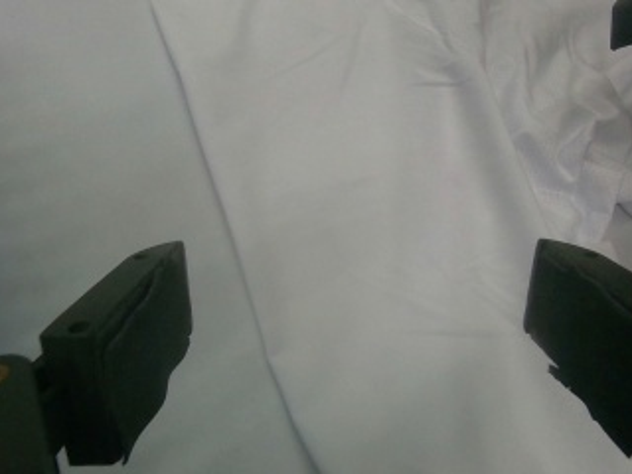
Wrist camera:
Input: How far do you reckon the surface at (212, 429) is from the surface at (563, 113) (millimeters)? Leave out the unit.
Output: 246
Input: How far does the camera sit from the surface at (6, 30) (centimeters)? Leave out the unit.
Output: 20.9
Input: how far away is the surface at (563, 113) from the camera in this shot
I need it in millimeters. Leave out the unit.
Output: 245
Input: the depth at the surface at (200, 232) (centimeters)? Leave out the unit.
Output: 18.4
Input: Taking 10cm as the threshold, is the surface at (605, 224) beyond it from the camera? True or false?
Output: True.
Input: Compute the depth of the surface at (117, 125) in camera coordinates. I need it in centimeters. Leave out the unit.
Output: 19.8
